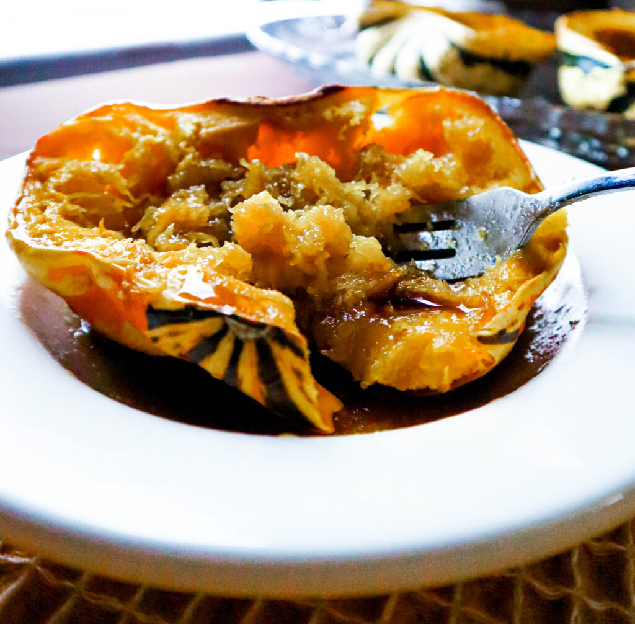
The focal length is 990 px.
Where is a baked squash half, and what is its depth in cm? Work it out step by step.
Location: (281, 239)
Edges: (10, 212), (559, 262)
Apparent size = sqrt((559 - 10)^2 + (262 - 212)^2) = 551 px
Actual size: about 12.0 cm
Distance from the camera = focal length * actual size / apparent size = 990 * 12.0 / 551 = 21.6 cm
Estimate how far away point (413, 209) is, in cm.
23.9
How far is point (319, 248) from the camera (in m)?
0.21
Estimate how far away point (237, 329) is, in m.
0.19
